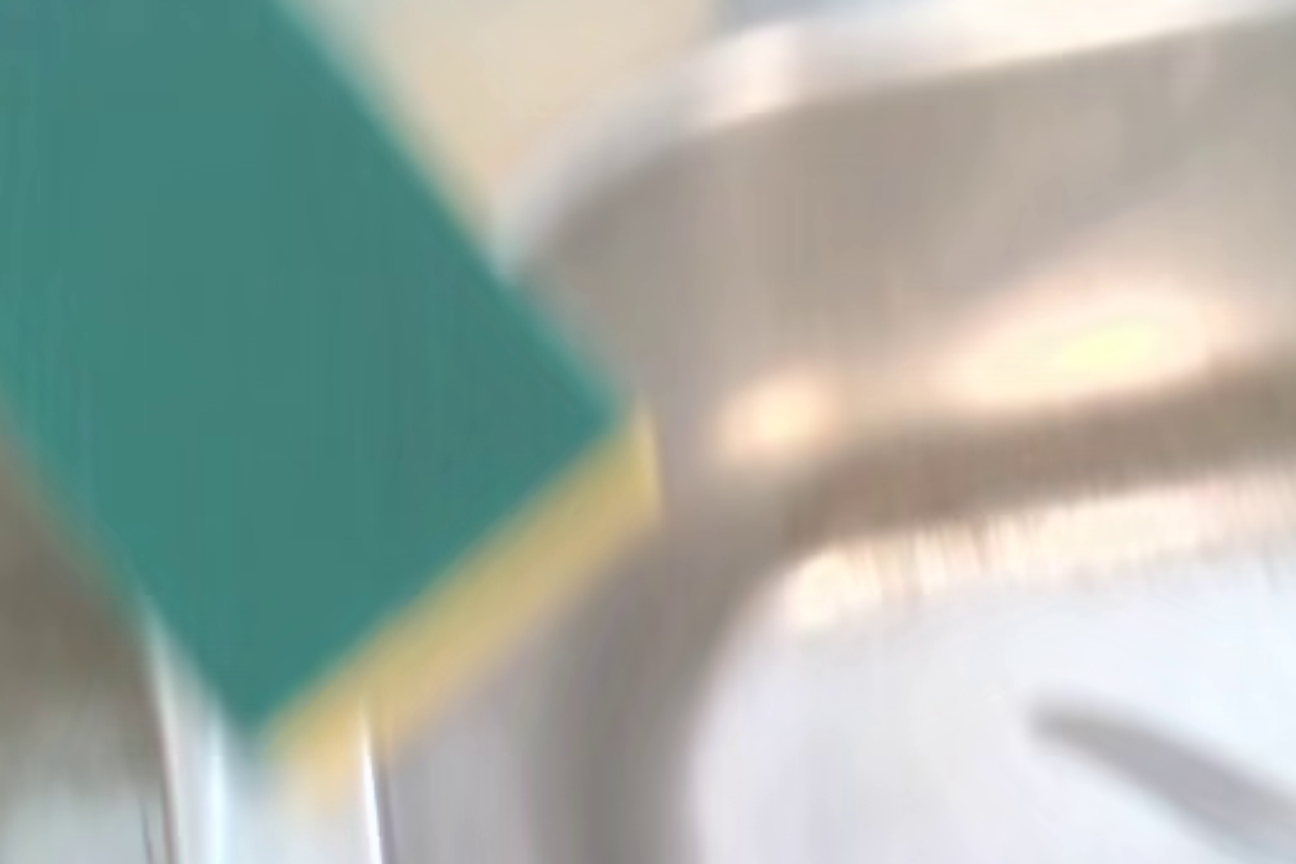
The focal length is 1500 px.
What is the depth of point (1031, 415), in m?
0.406
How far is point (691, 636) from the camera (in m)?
0.400
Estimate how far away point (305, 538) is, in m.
0.178
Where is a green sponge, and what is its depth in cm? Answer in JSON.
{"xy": [315, 430], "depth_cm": 17.9}
